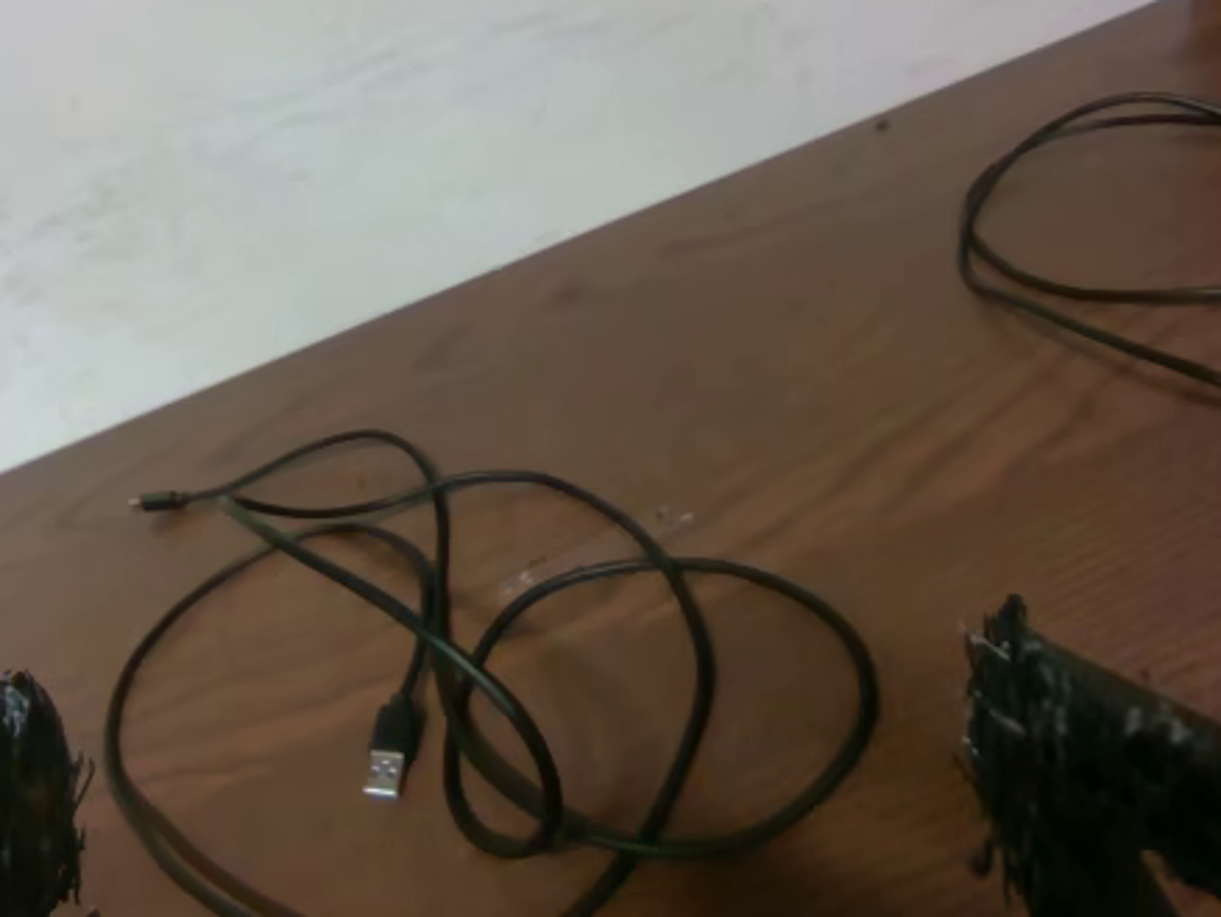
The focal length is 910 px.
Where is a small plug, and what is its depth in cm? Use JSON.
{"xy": [400, 717], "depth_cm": 32.0}
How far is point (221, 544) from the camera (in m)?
0.460
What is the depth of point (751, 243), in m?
0.524
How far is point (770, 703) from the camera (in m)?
0.280
